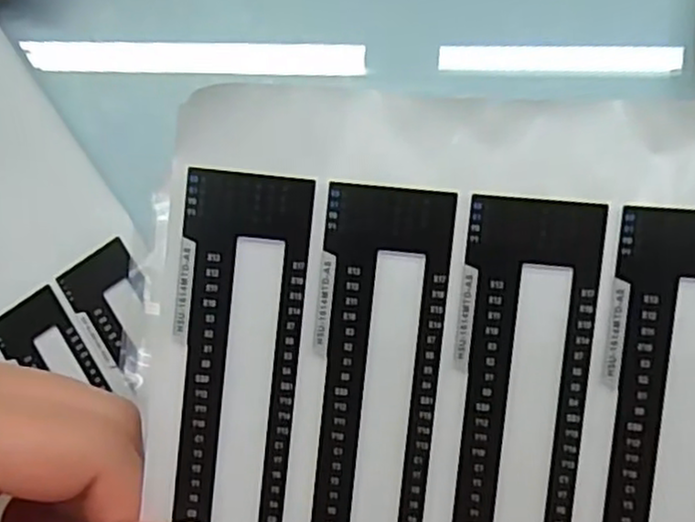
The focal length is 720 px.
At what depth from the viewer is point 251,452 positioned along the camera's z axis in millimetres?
165

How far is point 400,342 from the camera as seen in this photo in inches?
6.66

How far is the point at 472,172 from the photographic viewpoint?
6.68 inches

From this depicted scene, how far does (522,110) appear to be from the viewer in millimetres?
170

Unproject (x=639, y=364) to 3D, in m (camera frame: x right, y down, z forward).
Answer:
(0.063, 0.023, 0.167)

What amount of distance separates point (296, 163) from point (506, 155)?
0.154 feet

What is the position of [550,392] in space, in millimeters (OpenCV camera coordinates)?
(45, 30, 169)

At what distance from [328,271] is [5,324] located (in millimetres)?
156

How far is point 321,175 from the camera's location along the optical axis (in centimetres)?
16.7

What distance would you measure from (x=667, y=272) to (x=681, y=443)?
3.7cm

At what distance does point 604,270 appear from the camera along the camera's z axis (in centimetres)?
16.8

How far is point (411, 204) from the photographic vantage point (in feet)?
0.56

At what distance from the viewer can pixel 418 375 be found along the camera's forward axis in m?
0.17

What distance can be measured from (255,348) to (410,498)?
0.05 m

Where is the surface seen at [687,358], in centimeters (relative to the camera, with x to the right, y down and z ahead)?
(7.2, 2.2, 16.5)

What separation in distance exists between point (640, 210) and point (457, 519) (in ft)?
0.26

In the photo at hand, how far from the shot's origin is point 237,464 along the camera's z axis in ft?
0.54

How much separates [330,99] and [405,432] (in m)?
0.08
